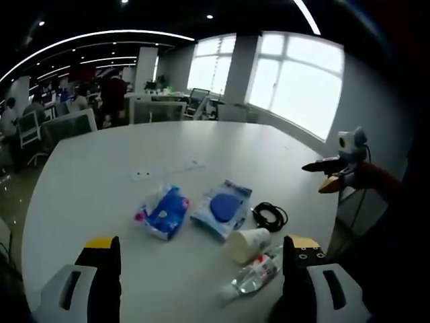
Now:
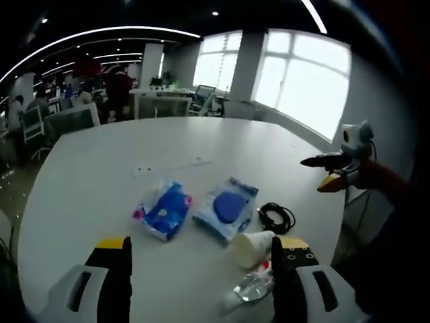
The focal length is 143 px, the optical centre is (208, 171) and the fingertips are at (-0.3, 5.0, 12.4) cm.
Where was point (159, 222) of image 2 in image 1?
[160, 223]
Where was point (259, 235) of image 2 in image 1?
[253, 233]
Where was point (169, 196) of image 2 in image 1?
[168, 199]
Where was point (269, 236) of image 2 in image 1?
[262, 233]
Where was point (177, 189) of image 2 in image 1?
[175, 192]
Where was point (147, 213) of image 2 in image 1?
[149, 215]
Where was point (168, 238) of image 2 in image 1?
[168, 237]
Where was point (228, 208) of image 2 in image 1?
[224, 209]
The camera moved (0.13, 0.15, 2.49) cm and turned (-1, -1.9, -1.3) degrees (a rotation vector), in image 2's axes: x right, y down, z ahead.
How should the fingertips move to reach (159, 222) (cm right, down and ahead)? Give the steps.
Same point in image 1: (160, 223)
Lens distortion: small
Without the rotation = (160, 223) rotated by (1, 1.9, 1.3) degrees = (164, 219)
Parallax in x = 164 - 159 = 5 px, too small to triangulate
Depth by eye ≈ 26.7 cm
Right of the camera ≈ -9.9 cm
Down from the camera ≈ 10.4 cm
From the fingertips = (right, down, depth) - fingertips = (-9.9, 10.4, 26.7) - (-0.3, 5.0, 12.4) = (-9.6, 5.4, 14.3) cm
Between the fingers? no
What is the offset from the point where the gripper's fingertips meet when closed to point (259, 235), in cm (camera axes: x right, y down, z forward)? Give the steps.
Same point in image 1: (253, 233)
Lens distortion: too large to triangulate
Depth by eye ≈ 23.4 cm
Right of the camera ≈ 9.4 cm
Down from the camera ≈ 12.0 cm
From the fingertips = (right, down, depth) - fingertips = (9.4, 12.0, 23.4) - (-0.3, 5.0, 12.4) = (9.7, 7.0, 11.0) cm
Between the fingers? no
